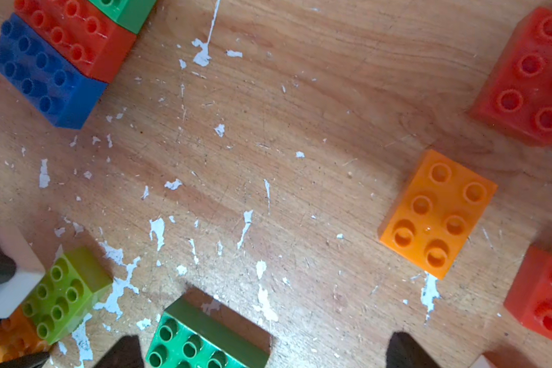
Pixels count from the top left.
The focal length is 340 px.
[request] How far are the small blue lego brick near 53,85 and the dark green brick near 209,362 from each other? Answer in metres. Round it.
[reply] 0.16 metres.
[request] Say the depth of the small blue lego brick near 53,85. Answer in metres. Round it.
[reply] 0.19 metres.
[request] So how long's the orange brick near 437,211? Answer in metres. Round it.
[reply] 0.05 metres.
